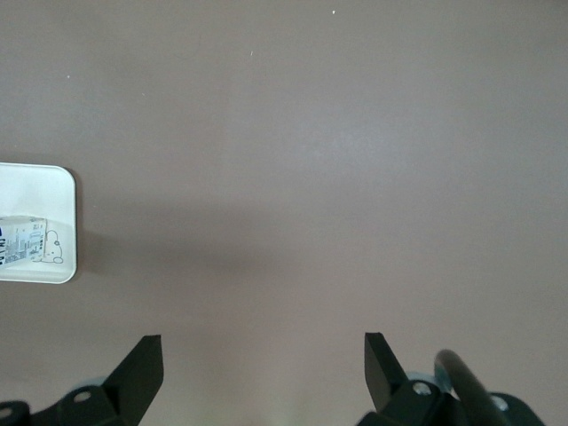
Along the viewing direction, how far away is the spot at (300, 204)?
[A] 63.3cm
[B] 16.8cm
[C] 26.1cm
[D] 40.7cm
A
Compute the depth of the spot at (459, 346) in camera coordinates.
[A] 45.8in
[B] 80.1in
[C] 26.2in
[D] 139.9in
C
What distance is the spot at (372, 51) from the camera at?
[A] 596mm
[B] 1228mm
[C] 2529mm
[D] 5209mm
A
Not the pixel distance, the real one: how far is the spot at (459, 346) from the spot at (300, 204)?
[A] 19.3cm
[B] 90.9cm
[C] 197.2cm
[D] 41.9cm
D
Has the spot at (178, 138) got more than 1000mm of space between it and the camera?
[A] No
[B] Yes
A
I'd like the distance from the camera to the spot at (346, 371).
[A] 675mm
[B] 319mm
A
